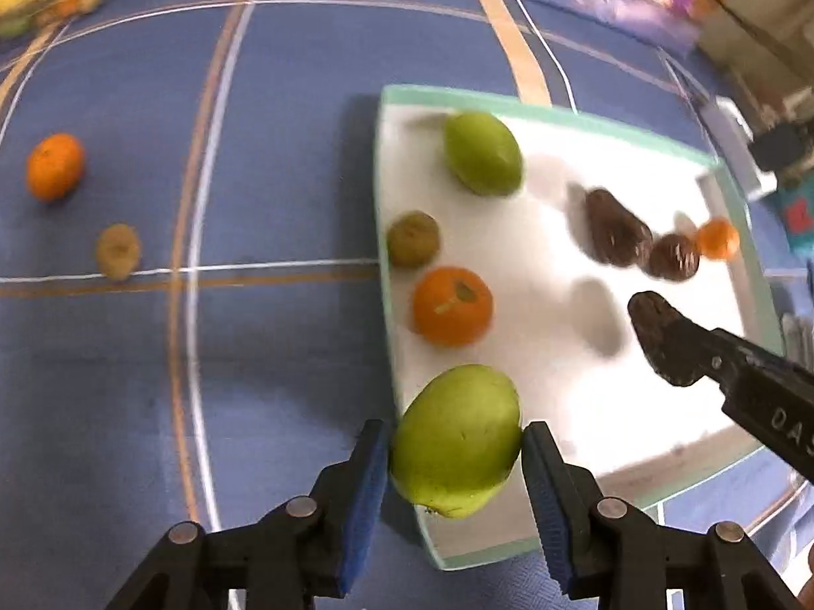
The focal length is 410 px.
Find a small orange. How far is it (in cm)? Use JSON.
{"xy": [717, 241], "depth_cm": 24.5}
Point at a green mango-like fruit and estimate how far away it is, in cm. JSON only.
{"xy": [455, 421], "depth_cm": 10.8}
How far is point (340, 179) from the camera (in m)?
0.198
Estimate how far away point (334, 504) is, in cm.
7.8
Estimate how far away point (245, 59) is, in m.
0.195
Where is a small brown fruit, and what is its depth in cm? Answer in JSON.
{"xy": [118, 252], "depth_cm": 13.9}
